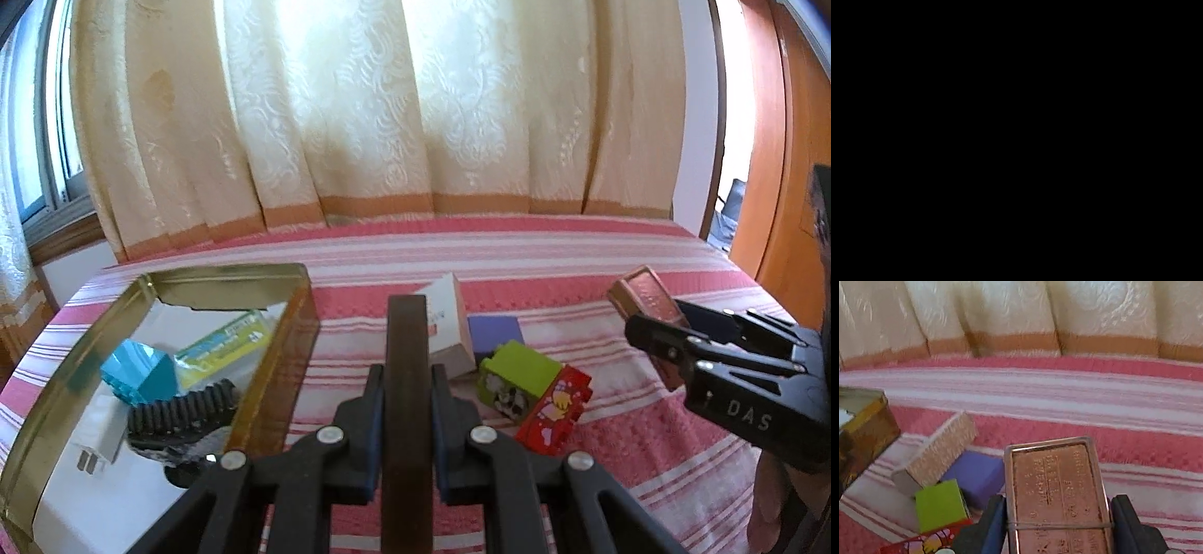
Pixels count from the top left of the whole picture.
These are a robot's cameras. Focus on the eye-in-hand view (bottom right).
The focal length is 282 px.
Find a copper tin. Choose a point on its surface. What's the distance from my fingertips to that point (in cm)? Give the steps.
Where the fingertips would meet: pixel (1059, 507), depth ≈ 12.9 cm
Copper tin: pixel (1061, 526), depth ≈ 10.6 cm
Forward = object depth - fingertip depth = 10.6 - 12.9 = -2.3 cm
Right of the fingertips ≈ 0.1 cm
Down from the fingertips ≈ 0.1 cm
Total distance = √(forward² + right² + down²) = √((-2.3)² + 0.1² + 0.1²) = 2.3 cm
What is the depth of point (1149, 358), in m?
0.395
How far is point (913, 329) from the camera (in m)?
0.449
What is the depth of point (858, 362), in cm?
52.6
